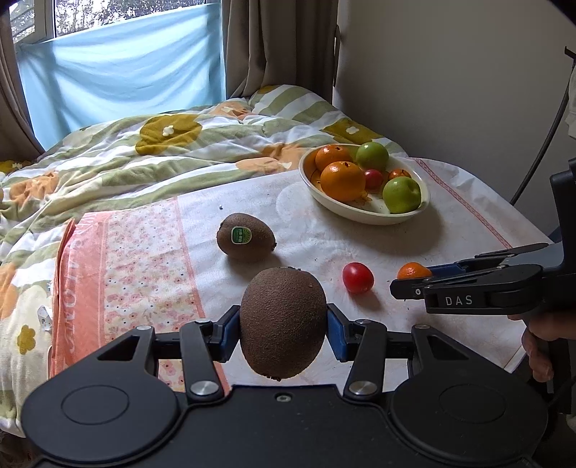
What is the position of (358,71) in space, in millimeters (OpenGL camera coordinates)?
(384, 917, -1122)

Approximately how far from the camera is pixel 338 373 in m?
0.209

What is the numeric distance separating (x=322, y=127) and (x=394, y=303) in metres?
0.941

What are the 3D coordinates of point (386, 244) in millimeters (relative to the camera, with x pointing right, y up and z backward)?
(129, 7, -320)

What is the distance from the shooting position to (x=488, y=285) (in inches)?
4.93

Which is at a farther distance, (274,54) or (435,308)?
(274,54)

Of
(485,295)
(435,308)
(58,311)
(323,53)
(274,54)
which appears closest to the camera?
(485,295)

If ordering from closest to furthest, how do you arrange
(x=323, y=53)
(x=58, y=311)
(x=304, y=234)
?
(x=58, y=311) < (x=304, y=234) < (x=323, y=53)

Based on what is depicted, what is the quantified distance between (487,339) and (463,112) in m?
0.895

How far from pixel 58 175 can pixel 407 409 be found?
111.3 cm

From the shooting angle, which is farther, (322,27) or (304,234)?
(322,27)

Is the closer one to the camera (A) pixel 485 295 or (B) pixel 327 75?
(A) pixel 485 295

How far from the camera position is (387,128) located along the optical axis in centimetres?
112.1

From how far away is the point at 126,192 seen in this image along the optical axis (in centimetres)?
68.4

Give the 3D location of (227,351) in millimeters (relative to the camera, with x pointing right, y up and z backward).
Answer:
(-24, -43, -106)

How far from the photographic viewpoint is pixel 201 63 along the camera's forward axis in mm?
1163

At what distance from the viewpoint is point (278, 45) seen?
1.004m

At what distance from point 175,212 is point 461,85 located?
3.346 ft

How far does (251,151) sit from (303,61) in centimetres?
82.5

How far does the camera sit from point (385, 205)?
36.6cm

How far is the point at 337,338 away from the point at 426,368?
0.160 feet

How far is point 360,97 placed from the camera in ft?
3.918

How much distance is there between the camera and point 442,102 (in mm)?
792
